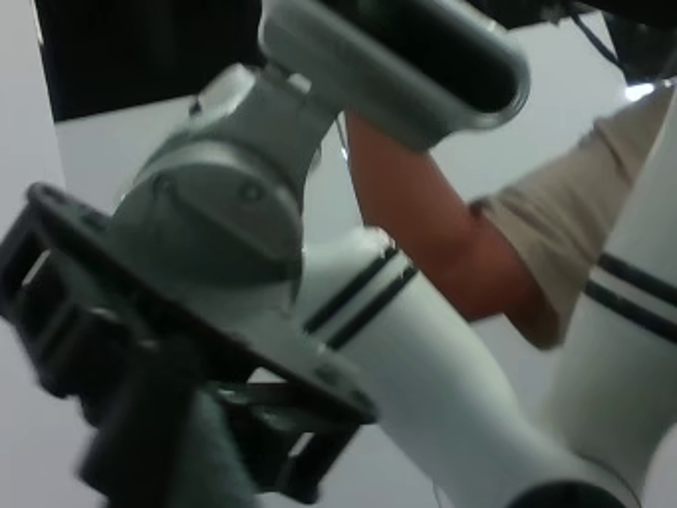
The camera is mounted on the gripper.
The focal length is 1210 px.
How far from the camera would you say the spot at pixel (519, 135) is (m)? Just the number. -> 1.526
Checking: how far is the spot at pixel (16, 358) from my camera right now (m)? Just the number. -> 0.817
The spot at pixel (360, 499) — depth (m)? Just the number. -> 1.382
